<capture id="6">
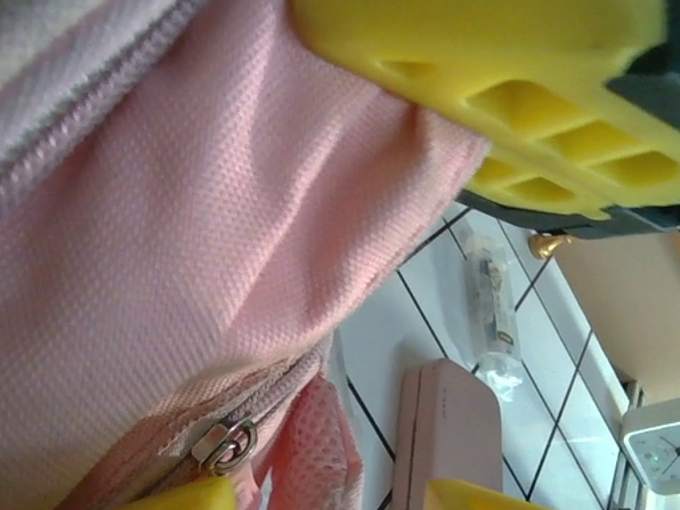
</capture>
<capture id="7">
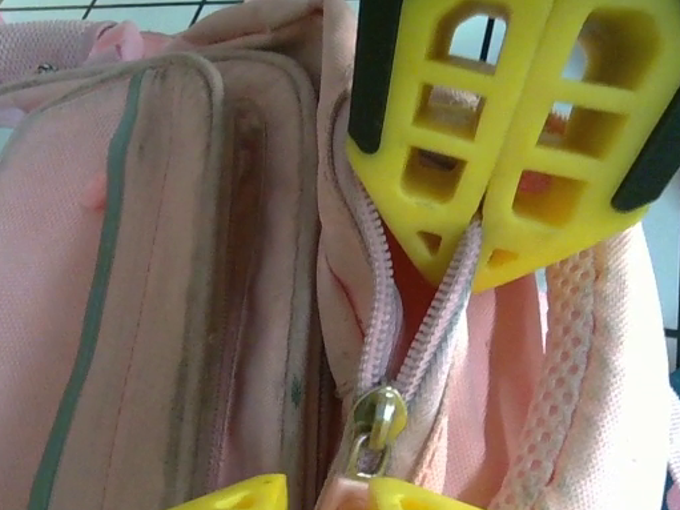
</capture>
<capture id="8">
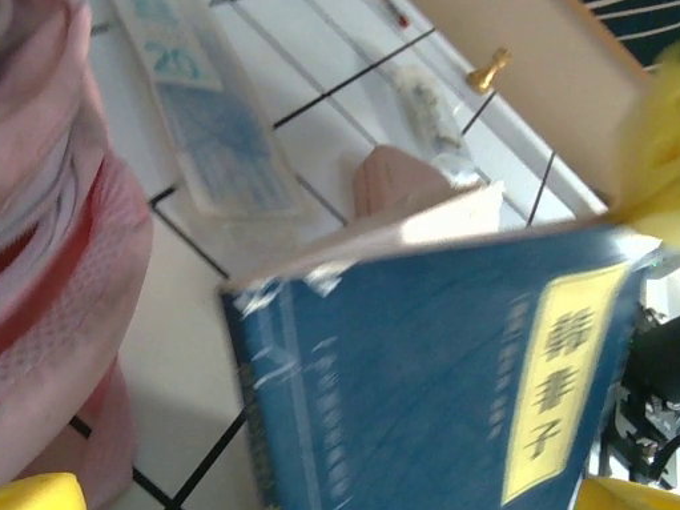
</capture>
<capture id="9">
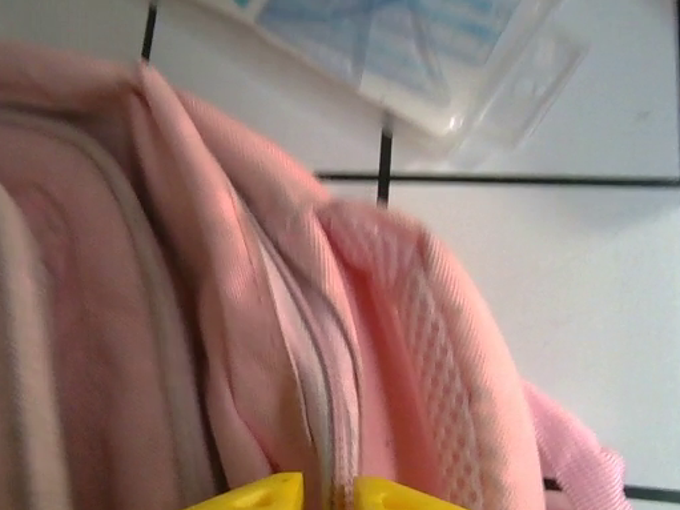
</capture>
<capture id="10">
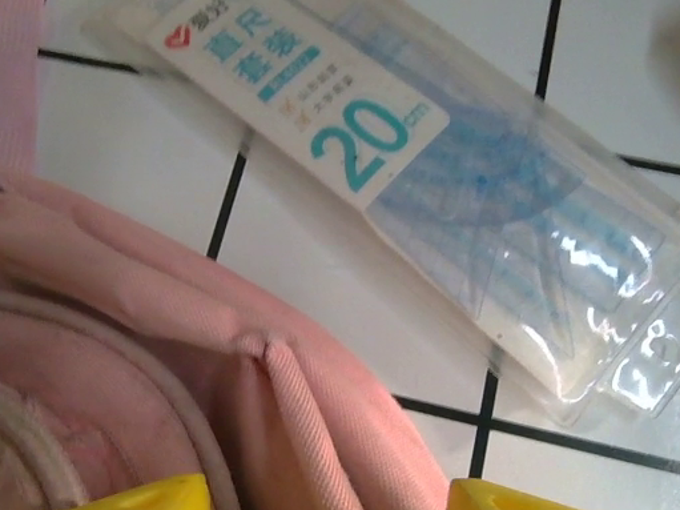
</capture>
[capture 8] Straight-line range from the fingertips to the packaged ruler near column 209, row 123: 0.26 metres.
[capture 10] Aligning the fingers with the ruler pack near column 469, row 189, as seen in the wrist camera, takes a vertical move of 0.03 metres up.
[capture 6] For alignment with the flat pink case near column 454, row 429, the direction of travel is right.
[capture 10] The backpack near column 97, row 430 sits 0.06 metres from the gripper's fingertips.
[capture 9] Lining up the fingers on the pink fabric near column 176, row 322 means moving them 0.04 metres to the left and 0.01 metres up.
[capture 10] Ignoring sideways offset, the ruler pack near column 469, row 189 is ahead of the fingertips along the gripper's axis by 0.11 metres.
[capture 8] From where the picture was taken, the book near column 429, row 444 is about 0.15 metres away.
